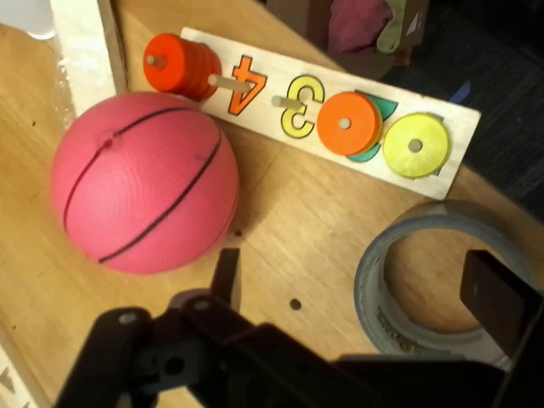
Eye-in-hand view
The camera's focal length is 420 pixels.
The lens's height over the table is 27 cm.
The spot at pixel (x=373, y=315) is 4 cm above the table.
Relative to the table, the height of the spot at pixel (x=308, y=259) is 0 cm.
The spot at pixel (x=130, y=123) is 10 cm above the table.
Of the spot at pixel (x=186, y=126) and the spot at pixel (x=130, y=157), the spot at pixel (x=186, y=126) is lower.
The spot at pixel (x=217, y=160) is 6 cm above the table.
